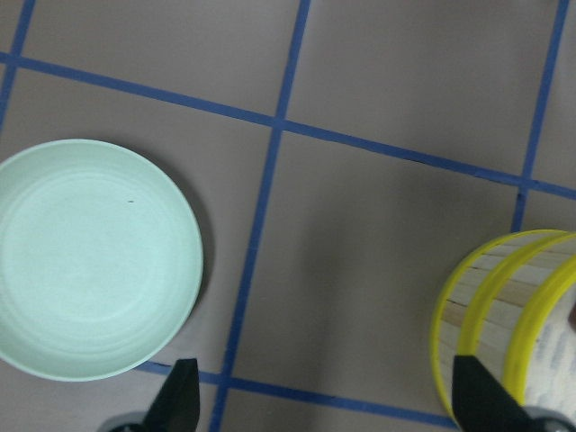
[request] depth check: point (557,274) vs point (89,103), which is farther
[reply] point (89,103)
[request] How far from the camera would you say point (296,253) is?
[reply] approx. 39.8 centimeters
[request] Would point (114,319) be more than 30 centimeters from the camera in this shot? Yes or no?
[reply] yes
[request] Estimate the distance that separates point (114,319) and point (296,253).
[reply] approx. 17.7 centimeters
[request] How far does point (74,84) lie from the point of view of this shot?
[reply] approx. 38.9 centimeters
